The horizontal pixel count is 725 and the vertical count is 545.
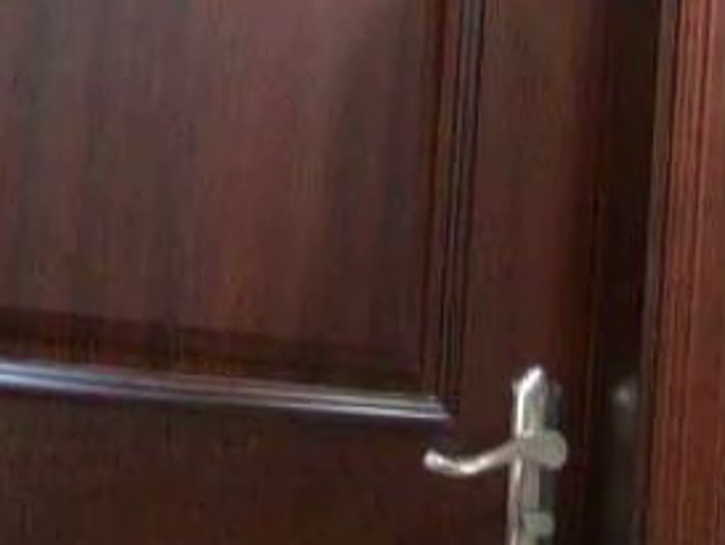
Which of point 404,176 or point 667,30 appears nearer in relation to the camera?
point 667,30

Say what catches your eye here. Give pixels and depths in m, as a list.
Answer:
- door handle [513,469]: 0.695 m

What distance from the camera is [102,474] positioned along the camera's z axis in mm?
662

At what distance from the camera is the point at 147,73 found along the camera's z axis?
0.68 m

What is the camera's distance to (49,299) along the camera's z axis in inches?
26.11

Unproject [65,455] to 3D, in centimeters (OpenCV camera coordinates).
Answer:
(-21.6, 10.3, 65.9)

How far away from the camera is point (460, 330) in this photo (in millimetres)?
706

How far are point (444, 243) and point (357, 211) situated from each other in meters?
0.07

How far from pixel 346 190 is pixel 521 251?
150 millimetres

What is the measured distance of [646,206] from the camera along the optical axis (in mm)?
649

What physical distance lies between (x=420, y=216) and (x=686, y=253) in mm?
212

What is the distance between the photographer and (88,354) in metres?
0.67

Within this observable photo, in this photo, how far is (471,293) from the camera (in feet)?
2.32

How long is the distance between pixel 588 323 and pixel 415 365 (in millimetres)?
149

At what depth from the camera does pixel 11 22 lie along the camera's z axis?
668 mm

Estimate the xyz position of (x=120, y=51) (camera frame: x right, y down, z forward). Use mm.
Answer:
(-175, -120, 678)
